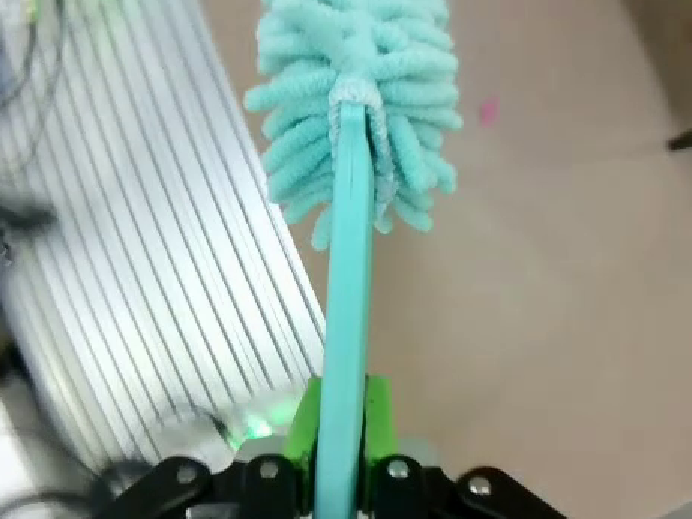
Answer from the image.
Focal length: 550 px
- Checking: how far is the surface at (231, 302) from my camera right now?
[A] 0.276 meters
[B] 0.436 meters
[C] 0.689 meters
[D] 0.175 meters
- [C]
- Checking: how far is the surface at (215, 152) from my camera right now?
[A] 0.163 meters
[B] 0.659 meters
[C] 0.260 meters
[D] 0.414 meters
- [B]
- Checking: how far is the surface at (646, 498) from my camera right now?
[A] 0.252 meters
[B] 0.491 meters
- [B]
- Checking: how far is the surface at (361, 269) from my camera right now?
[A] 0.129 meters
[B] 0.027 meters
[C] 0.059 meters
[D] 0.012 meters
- [A]
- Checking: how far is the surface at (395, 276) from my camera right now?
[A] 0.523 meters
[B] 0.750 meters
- [A]
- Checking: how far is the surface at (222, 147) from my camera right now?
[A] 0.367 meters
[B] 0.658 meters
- [B]
